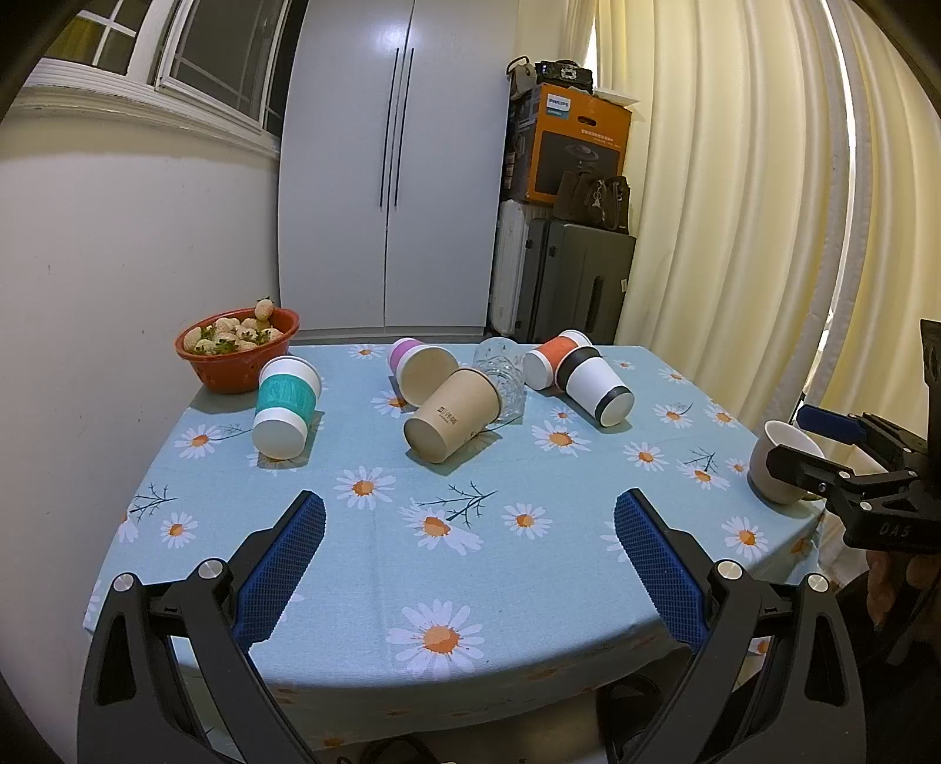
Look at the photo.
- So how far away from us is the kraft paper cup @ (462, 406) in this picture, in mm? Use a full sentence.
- The distance from the camera to the kraft paper cup @ (462, 406) is 345 millimetres.
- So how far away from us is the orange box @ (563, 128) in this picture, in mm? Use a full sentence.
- The distance from the camera to the orange box @ (563, 128) is 1135 millimetres.
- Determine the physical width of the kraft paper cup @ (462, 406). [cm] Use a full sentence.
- The span of the kraft paper cup @ (462, 406) from edge to edge is 5.5 centimetres.
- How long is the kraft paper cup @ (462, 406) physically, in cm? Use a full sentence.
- Judging from the image, the kraft paper cup @ (462, 406) is about 10.2 centimetres long.
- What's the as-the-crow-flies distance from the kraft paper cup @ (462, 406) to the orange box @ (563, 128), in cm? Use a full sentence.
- From the kraft paper cup @ (462, 406) to the orange box @ (563, 128) it is 138.2 centimetres.
